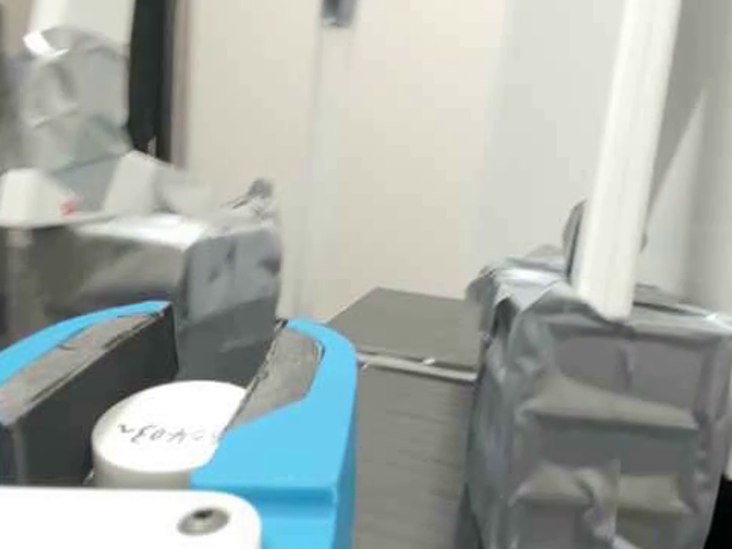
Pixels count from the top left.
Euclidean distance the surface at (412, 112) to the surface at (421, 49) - 8.9 centimetres
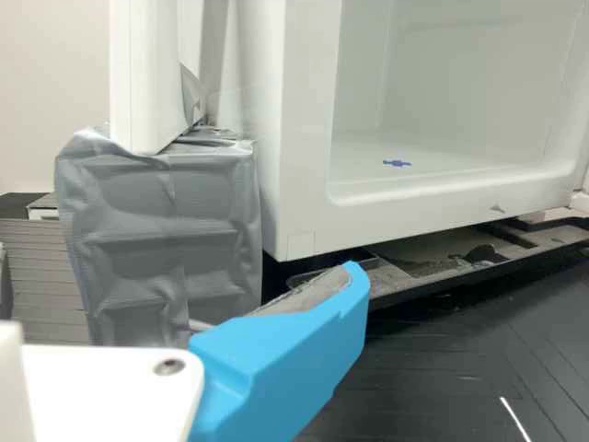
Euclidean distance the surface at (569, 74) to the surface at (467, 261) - 19.3 centimetres
